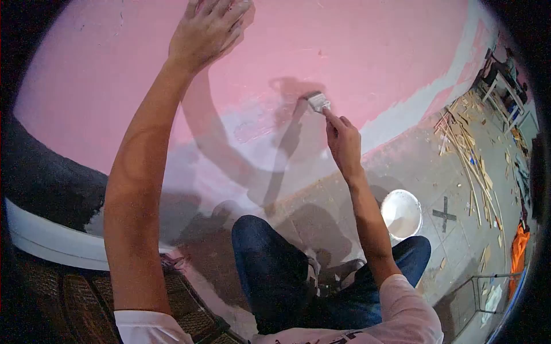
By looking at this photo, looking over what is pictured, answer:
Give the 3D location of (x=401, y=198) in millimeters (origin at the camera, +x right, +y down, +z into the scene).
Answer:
(755, 118, 859)

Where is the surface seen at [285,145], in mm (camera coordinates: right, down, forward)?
(38, -125, 660)

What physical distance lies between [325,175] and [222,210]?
680 millimetres

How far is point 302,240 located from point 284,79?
0.925 m

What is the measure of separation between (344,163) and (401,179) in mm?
1065

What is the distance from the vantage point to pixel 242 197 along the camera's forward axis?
862mm

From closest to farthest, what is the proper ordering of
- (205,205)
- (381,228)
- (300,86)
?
(381,228), (300,86), (205,205)

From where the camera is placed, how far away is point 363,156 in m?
1.161

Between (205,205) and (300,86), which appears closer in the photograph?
(300,86)

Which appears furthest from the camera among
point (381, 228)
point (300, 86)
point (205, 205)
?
point (205, 205)

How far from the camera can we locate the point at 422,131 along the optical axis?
115.2 cm

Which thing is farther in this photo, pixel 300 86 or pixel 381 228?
pixel 300 86

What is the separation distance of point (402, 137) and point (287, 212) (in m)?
1.122

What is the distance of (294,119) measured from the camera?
1.766ft

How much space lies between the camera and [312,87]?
0.444 m

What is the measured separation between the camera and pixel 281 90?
42.0 cm

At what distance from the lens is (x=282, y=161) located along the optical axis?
74.5 cm

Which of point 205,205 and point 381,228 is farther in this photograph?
point 205,205

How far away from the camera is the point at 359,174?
36.7cm

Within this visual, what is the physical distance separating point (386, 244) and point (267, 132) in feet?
1.539

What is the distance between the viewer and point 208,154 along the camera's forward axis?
501 mm

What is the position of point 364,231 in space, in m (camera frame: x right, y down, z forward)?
(0.220, 0.131, 0.386)

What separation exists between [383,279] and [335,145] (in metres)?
0.362
